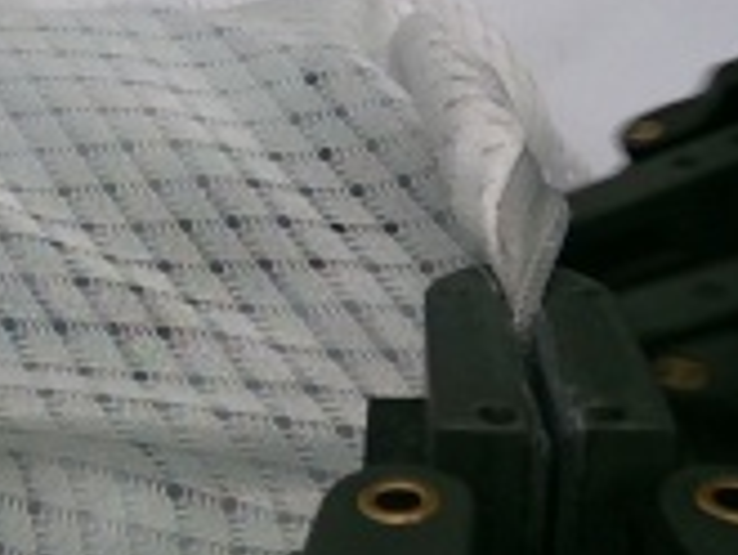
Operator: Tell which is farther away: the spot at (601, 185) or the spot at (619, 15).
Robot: The spot at (619, 15) is further.
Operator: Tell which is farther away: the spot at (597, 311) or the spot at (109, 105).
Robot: The spot at (109, 105) is further.
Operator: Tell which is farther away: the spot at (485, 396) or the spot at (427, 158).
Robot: The spot at (427, 158) is further.
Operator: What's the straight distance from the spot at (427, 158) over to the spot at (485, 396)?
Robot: Looks like 69mm.
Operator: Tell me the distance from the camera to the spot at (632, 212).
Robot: That's 156mm.
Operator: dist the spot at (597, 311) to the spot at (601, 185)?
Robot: Straight line: 70mm.
